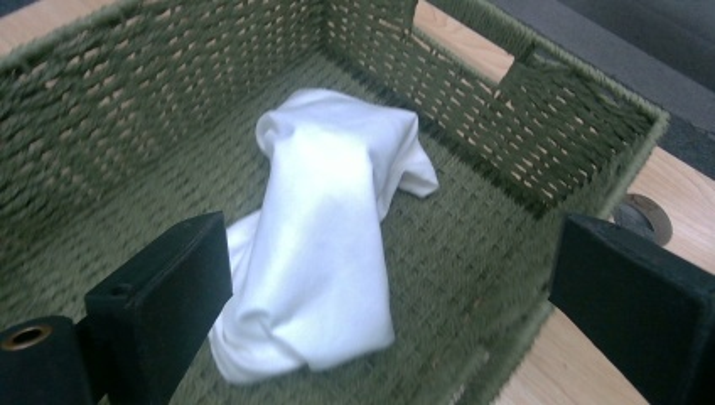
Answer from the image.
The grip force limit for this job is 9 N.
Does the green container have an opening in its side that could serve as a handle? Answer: Yes, there is a handle opening in its side.
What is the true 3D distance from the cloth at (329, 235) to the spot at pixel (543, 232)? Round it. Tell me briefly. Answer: The distance is about 0.15 meters.
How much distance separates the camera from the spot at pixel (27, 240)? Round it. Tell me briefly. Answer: 0.24 meters, roughly.
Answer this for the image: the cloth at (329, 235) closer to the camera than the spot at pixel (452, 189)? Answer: Yes.
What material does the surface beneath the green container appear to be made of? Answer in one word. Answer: Wood
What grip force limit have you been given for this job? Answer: The grip force limit is 9 N.
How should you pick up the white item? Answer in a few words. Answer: Pinch a raised fold gently
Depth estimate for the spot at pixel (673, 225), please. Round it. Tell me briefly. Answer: That's 0.30 meters.
